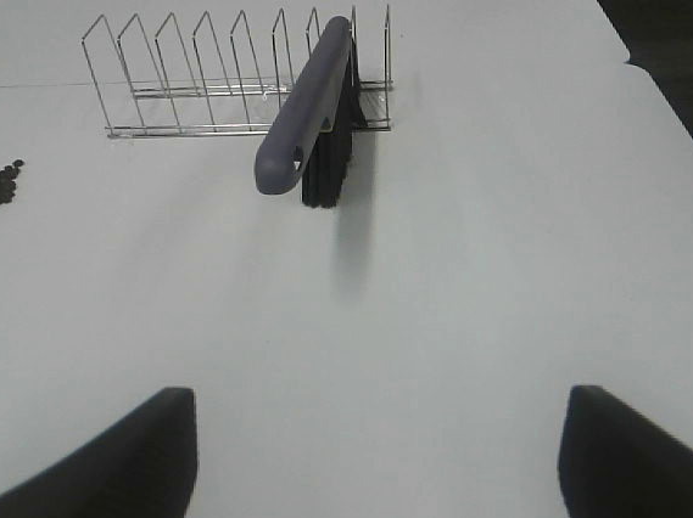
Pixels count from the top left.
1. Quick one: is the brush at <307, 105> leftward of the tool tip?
yes
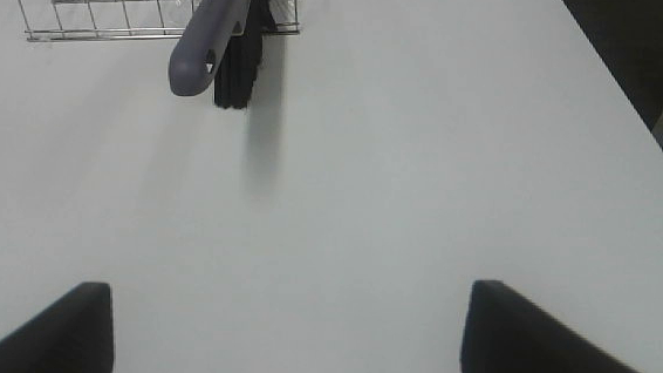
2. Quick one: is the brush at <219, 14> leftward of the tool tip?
yes
